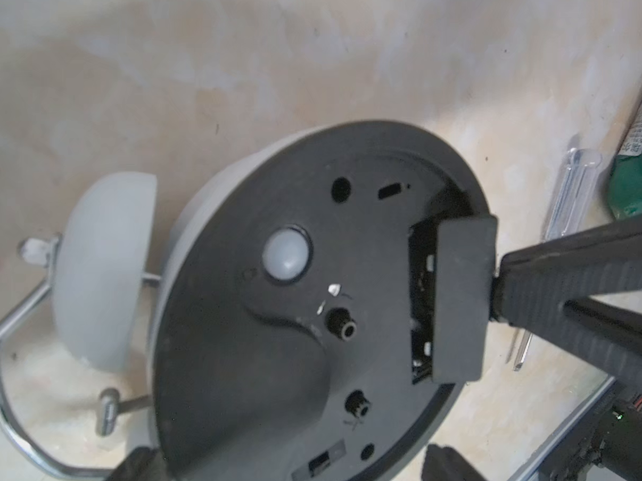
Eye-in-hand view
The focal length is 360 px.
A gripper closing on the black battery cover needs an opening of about 0.017 m.
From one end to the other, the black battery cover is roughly 0.048 m.
